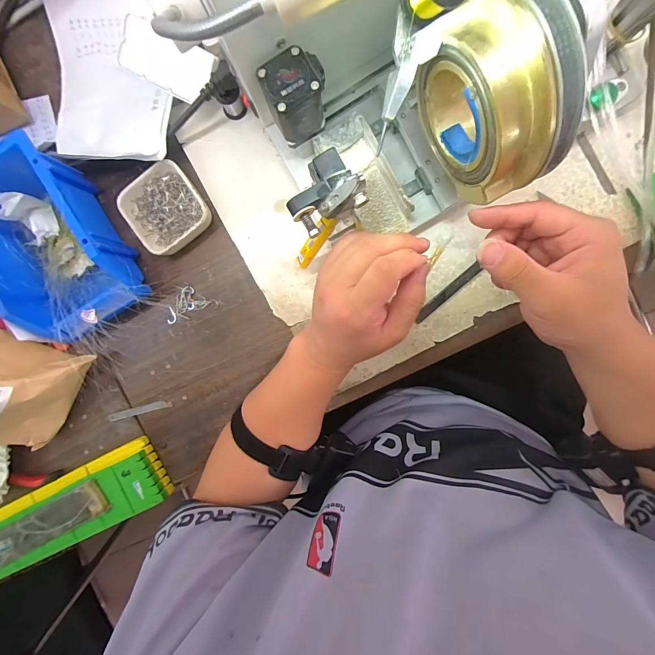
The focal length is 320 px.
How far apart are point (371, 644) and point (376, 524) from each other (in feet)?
0.272

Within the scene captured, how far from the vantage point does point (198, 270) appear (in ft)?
1.278

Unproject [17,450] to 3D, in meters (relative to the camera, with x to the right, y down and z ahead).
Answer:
(-0.392, 0.155, 0.409)

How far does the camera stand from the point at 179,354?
1.305ft

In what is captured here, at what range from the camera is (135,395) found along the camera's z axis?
402mm

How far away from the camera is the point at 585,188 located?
35.1 centimetres

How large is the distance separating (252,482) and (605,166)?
507 mm

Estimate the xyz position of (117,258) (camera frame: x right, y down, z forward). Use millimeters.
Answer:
(-218, -72, 335)

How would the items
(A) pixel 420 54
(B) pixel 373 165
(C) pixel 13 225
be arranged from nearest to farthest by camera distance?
(A) pixel 420 54, (B) pixel 373 165, (C) pixel 13 225

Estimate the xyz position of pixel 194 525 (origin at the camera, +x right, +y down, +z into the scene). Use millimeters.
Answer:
(-124, 184, 300)

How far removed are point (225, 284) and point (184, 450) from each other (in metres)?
0.217

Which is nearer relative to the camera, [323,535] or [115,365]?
[323,535]

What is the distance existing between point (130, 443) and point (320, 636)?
1.038 ft

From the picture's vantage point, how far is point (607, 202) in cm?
35.0

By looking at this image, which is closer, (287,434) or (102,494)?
(287,434)

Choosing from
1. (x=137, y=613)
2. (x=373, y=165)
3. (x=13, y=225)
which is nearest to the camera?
(x=137, y=613)

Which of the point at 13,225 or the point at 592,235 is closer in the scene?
the point at 592,235

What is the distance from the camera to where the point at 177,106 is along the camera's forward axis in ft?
1.154

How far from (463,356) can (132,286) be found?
41.2cm

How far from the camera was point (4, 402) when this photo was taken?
332 mm

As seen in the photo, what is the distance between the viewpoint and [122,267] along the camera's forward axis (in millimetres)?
337

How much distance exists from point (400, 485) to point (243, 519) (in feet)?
0.511

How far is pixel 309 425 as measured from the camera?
1.079 feet
